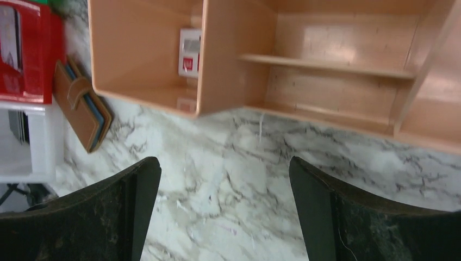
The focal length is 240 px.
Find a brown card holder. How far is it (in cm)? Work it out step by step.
Location: (69, 89)
Edge pixels: (56, 63), (102, 139)
Size in pixels = √((102 - 56)² + (139 - 63)²) = 89 px
True size ≈ 10.9 cm
Depth = focal length × true size / size in pixels = 240 × 10.9 / 89 = 29.4 cm
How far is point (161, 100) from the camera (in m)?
0.137
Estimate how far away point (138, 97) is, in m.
0.139
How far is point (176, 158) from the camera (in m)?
0.245
